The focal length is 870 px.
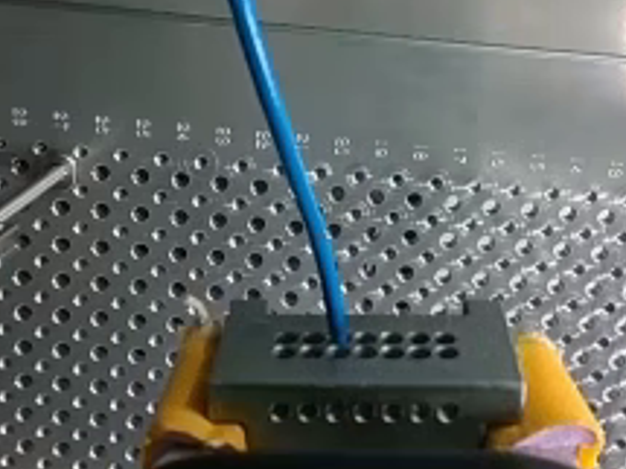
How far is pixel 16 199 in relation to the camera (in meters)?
0.39

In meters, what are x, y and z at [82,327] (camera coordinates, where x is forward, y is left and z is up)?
(0.477, 0.123, -0.050)

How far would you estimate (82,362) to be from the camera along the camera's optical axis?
484 mm

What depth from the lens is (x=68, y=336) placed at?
1.569 feet

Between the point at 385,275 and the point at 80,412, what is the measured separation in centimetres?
18.6

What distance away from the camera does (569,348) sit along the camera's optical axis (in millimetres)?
470

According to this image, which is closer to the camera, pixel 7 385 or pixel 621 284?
pixel 621 284

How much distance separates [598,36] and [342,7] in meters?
0.12

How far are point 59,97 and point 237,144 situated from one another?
3.52 inches

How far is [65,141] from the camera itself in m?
0.45

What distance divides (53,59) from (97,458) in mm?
222

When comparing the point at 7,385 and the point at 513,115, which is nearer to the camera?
the point at 513,115

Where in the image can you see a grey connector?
(365, 356)

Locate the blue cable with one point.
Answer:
(269, 106)

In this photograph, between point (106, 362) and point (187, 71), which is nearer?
point (187, 71)

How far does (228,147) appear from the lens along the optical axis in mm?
444

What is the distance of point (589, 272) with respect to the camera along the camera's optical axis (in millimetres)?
457

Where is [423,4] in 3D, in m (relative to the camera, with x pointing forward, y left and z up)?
(0.418, -0.053, 0.110)

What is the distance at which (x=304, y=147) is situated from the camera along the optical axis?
442mm
